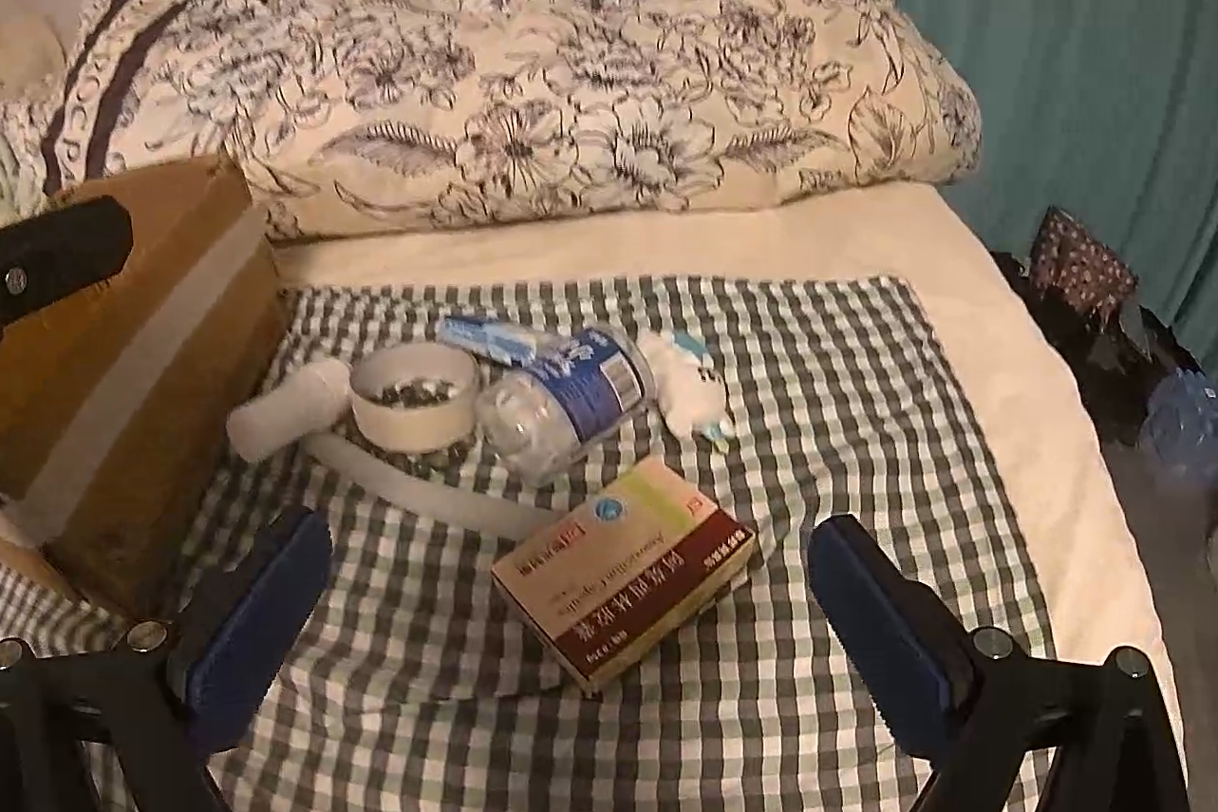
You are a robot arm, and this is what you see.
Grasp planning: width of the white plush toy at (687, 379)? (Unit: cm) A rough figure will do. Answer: 4 cm
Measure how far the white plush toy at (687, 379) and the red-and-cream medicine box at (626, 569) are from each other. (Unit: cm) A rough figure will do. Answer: 12 cm
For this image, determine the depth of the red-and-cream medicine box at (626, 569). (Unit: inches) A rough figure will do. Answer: 10 in
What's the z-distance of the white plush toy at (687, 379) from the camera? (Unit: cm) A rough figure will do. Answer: 32 cm
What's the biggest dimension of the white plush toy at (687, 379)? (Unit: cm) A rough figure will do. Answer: 6 cm
